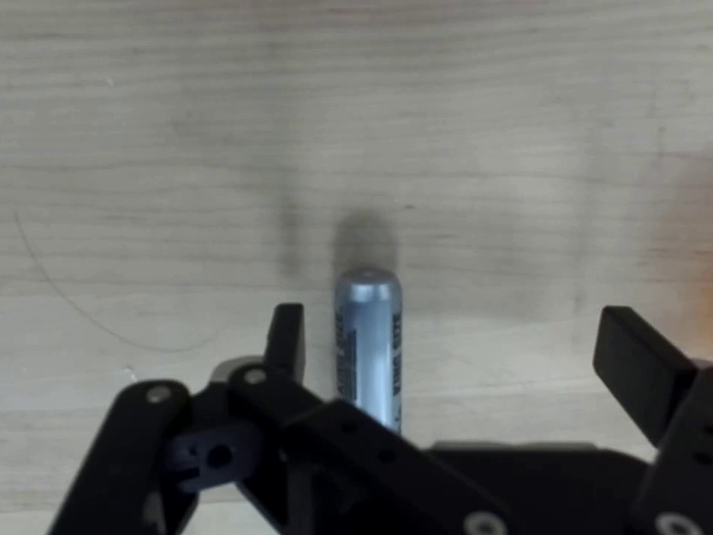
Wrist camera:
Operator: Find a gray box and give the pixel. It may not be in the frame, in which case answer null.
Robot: null
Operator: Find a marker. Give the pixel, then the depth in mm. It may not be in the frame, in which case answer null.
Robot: [370, 334], 162 mm
